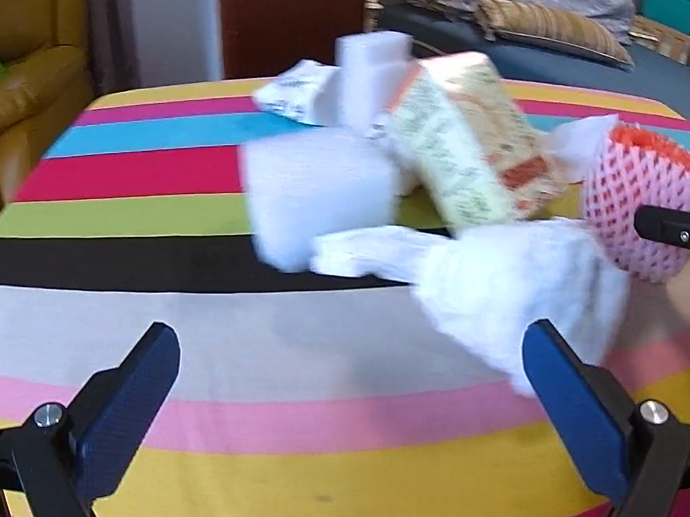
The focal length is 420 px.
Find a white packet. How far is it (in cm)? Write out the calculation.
Location: (295, 93)
Edge pixels: (293, 121), (296, 64)
Size in the image = √((296 - 293)² + (121 - 64)²) = 57 px
True size ≈ 4.8 cm
Distance = focal length · true size / size in the image = 420 · 4.8 / 57 = 35.4 cm
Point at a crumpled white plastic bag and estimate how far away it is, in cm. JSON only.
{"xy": [521, 293], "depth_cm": 13.8}
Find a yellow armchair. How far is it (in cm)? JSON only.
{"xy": [14, 49], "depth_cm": 96.1}
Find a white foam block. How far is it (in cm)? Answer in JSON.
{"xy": [319, 198], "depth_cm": 19.4}
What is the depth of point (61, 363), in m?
0.15
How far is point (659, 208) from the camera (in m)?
0.17
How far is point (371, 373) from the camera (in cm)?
16.7
